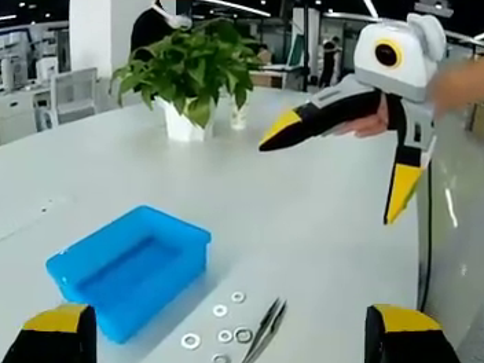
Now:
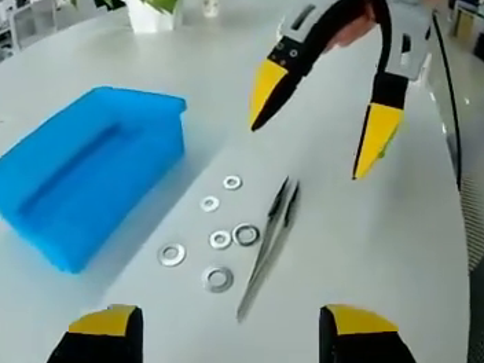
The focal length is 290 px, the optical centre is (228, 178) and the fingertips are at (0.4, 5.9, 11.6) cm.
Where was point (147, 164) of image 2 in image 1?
[179, 278]
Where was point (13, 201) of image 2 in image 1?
[72, 280]
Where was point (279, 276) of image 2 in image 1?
out of view
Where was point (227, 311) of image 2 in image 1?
out of view
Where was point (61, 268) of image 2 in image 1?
[109, 338]
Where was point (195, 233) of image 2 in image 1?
[208, 329]
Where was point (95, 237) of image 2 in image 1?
[136, 320]
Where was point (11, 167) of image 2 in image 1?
[73, 255]
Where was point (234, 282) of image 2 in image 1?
out of view
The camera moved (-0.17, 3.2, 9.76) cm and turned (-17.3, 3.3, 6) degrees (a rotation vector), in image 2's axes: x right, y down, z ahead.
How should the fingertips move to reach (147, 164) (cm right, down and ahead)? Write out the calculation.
In image 1: (179, 278)
Lens distortion: too large to triangulate
Depth ≈ 22.3 cm
Right of the camera = (x − centre x) × depth ÷ focal length = (147 − 228) × 22.3 ÷ 290 = -6.2 cm
Down from the camera = (y − centre y) × depth ÷ focal length = (164 − 178) × 22.3 ÷ 290 = -1.1 cm
From the fingertips = (right, down, depth) − fingertips = (-6.2, -1.1, 22.3) − (0.4, 5.9, 11.6) = (-6.6, -7.0, 10.7) cm
Is that point where the fingertips would close? no
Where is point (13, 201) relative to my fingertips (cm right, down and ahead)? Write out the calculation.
In image 1: (72, 280)
Lens distortion: too large to triangulate
Depth ≈ 21.1 cm
Right of the camera ≈ -19.6 cm
Down from the camera ≈ 2.1 cm
From the fingertips = (right, down, depth) − fingertips = (-19.6, 2.1, 21.1) − (0.4, 5.9, 11.6) = (-20.0, -3.8, 9.5) cm
Is that point where the fingertips would close? no
